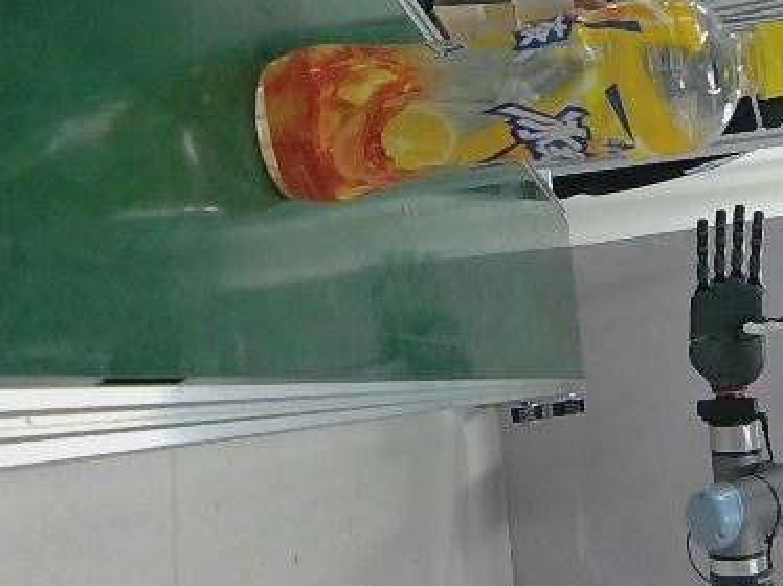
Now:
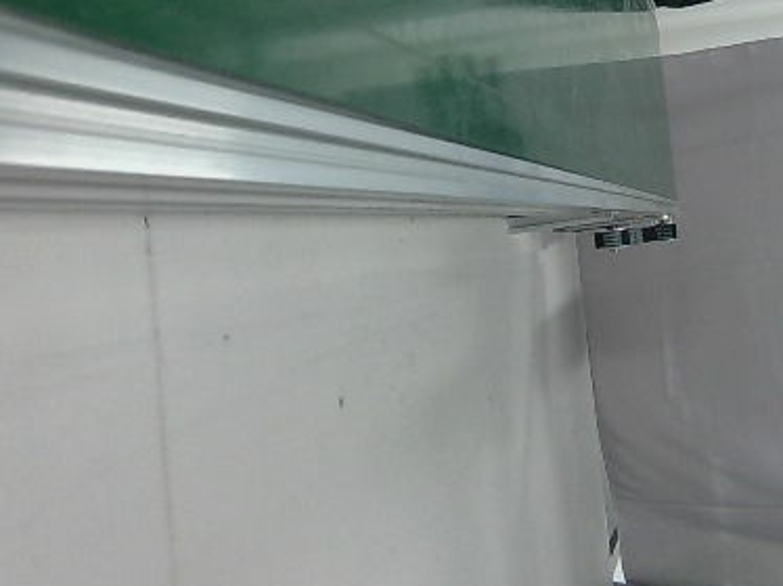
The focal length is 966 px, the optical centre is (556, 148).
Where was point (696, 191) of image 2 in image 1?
[602, 368]
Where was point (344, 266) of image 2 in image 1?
[302, 446]
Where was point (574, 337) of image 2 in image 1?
[494, 503]
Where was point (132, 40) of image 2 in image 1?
[271, 377]
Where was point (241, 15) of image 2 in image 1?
[306, 349]
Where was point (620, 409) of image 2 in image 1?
[536, 572]
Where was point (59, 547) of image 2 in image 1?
out of view
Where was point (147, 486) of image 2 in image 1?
out of view
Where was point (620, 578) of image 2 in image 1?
out of view
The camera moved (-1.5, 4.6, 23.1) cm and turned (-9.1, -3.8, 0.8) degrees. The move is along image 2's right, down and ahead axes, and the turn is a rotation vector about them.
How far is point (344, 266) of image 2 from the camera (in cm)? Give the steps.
Match in image 1: (302, 446)
Lens distortion: small
Corrected for the turn = (302, 446) rotated by (9.1, 3.8, -0.8) degrees = (380, 284)
Shift in x = 380 − 344 = 36 px
Pixels from centre = 380 − 556 = -176 px
Depth = (focal length × move right − pixels from centre × move ahead) / shift = (966 × (-1.5) − (-176) × 23.1) / 36 = (-1449 − (-4065.6)) / 36 = 2616.6 / 36 = 72.7 cm
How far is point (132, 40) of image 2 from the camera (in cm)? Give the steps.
Match in image 1: (271, 377)
Lens distortion: small
Corrected for the turn = (271, 377) rotated by (9.1, 3.8, -0.8) degrees = (348, 220)
Shift in x = 348 − 132 = 216 px
Pixels from centre = 348 − 556 = -208 px
Depth = (focal length × move right − pixels from centre × move ahead) / shift = (966 × (-1.5) − (-208) × 23.1) / 216 = (-1449 − (-4804.8)) / 216 = 3355.8 / 216 = 15.5 cm
